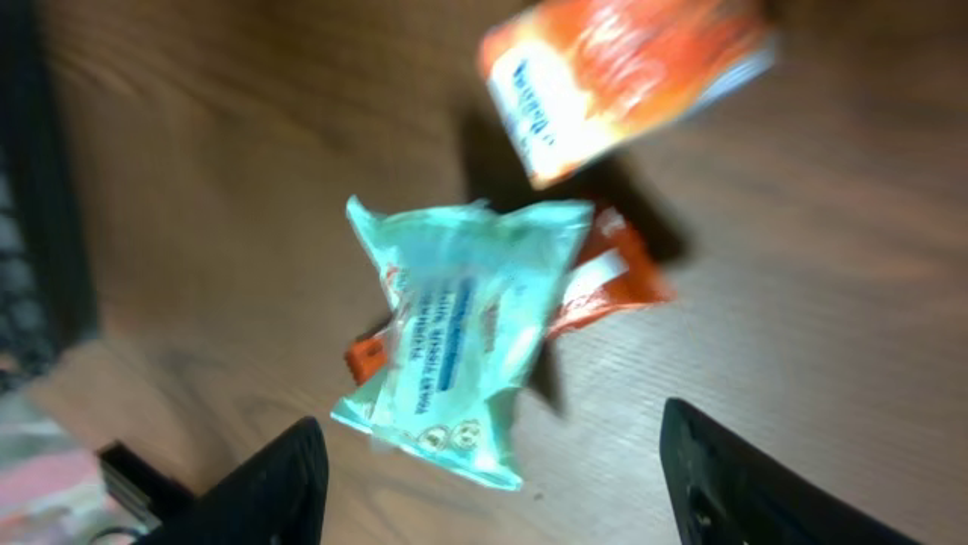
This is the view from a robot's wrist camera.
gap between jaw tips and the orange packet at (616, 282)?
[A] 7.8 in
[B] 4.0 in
B

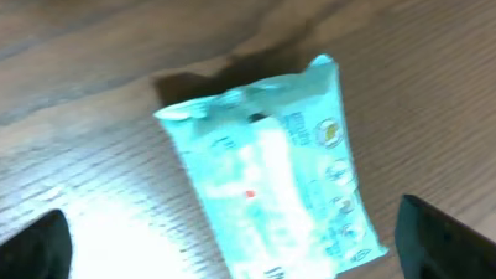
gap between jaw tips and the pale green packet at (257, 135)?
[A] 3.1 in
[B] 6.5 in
A

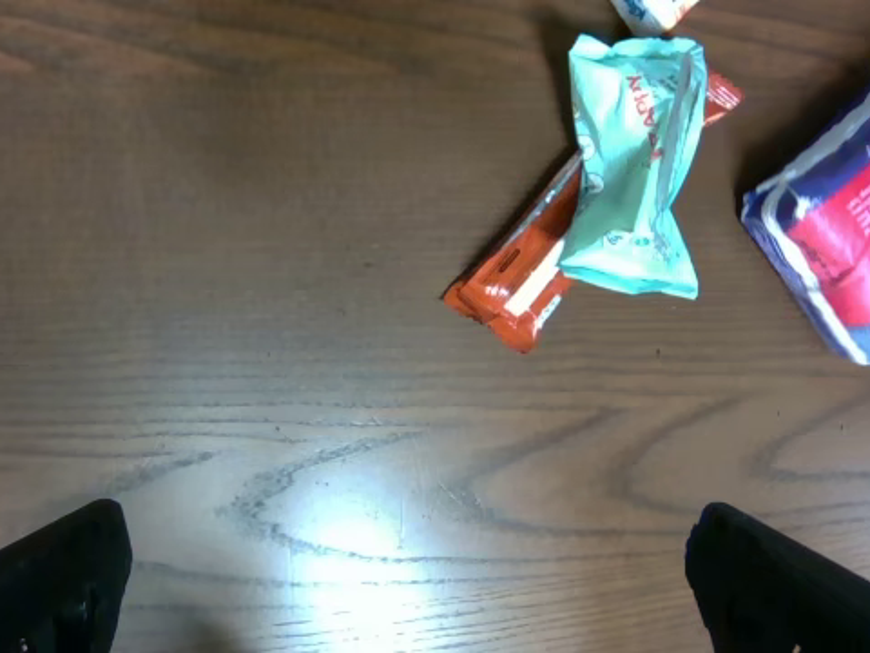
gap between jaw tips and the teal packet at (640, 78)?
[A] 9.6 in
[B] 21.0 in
A

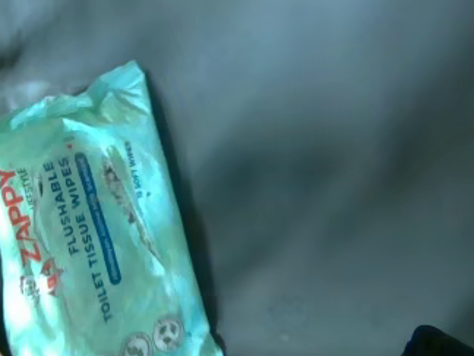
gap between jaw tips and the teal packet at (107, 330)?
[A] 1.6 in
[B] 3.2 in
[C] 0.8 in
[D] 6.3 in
B

